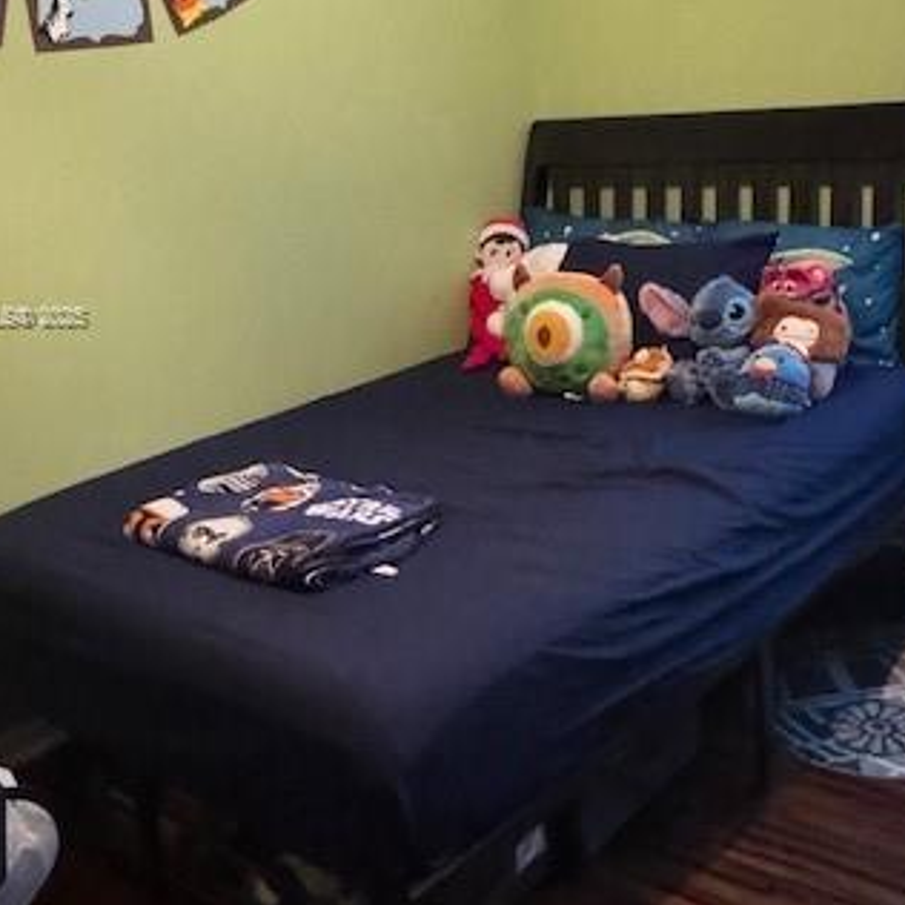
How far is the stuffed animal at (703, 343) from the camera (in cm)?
266.2
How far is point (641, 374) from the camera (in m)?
2.719
